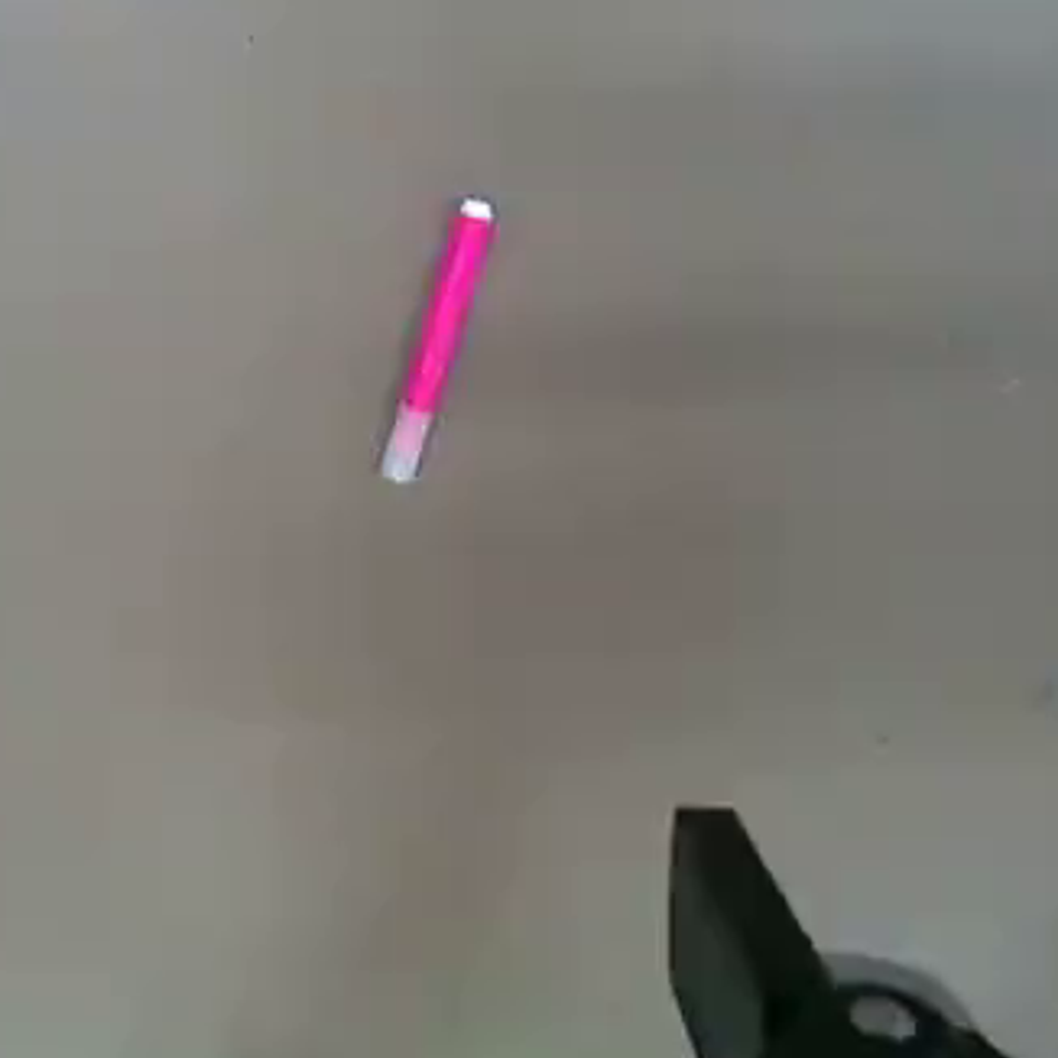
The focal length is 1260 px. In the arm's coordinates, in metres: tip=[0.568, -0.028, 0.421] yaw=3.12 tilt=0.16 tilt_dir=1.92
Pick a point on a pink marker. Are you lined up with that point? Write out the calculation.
Pink marker: at (468, 251)
Going straight down, the gripper lands at: (315, 271)
Error right in the picture ~ 0.067 m
Error up in the picture ~ 0.009 m
Picture right, in the arm's axes = (cos(yaw), sin(yaw)) = (cos(3.12), sin(3.12)) = (-1.000, 0.022)
Picture up, in the arm's axes = (-sin(yaw), cos(yaw)) = (-0.022, -1.000)
Move = error right * picture right + error up * picture up = 0.067 * (-1.000, 0.022) + 0.009 * (-0.022, -1.000) = (-0.067, -0.008) m
Goal = tip + move = (0.568, -0.028) + (-0.067, -0.008) = (0.501, -0.036) m
Length of the move = sqrt((-0.067)**2 + (-0.008)**2) = 0.067 m
Lined up (within 0.02 m)? 0.067 >= 0.02, so no
